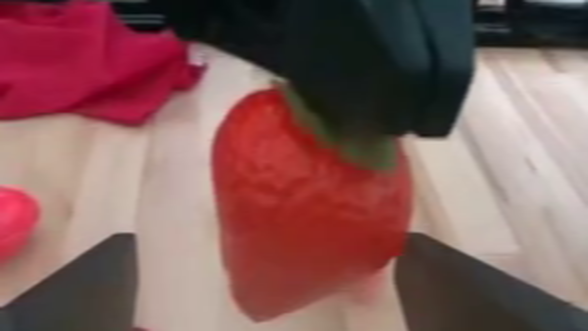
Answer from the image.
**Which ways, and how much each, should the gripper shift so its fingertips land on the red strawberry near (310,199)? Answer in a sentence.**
The three-part move needed to put the fingertips on the red strawberry near (310,199) is 0.4 cm to the right, 1.5 cm up and 0.9 cm back.

